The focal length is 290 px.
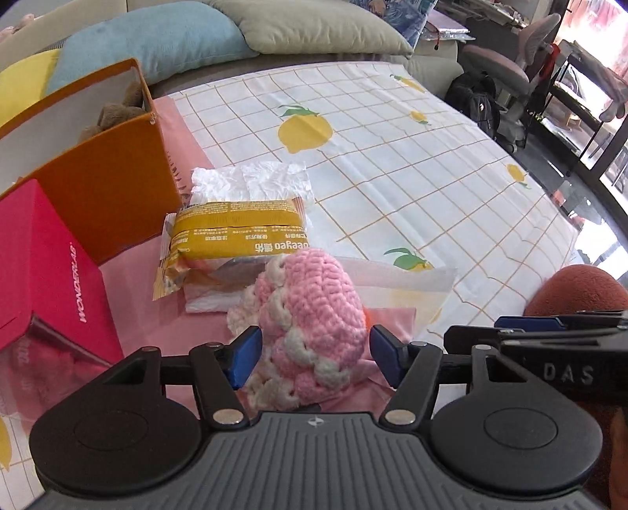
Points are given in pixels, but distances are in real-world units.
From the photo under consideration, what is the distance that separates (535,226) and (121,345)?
1.565 feet

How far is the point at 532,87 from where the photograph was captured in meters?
0.97

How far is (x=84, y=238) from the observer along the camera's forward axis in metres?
0.18

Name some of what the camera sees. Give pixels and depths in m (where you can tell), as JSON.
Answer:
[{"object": "yellow snack packet", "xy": [236, 232], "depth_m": 0.186}, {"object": "red box", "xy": [47, 275]}, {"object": "open orange box", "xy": [110, 196], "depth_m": 0.176}, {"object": "pink-and-white crocheted toy", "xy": [310, 306], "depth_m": 0.132}, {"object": "pink cloth", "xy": [137, 306], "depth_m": 0.202}, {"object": "brown plush", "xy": [118, 114], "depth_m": 0.182}]

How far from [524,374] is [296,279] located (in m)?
0.11

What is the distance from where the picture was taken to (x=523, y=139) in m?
1.21

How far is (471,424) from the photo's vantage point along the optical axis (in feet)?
0.17

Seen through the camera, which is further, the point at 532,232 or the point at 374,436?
the point at 532,232

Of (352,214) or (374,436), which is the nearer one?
(374,436)

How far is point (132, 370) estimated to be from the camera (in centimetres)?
7.8

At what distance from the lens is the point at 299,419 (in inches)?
2.37

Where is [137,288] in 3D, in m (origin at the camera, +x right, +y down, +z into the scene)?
(-0.147, 0.021, 0.210)

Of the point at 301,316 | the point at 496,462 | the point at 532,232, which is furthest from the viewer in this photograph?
the point at 532,232

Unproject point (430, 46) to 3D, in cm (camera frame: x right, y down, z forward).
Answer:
(36.2, -68.1, 68.2)

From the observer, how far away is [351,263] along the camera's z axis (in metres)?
0.20

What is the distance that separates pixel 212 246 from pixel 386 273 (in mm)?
115

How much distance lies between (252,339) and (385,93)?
0.48m

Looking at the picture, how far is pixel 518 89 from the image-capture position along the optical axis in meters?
0.99
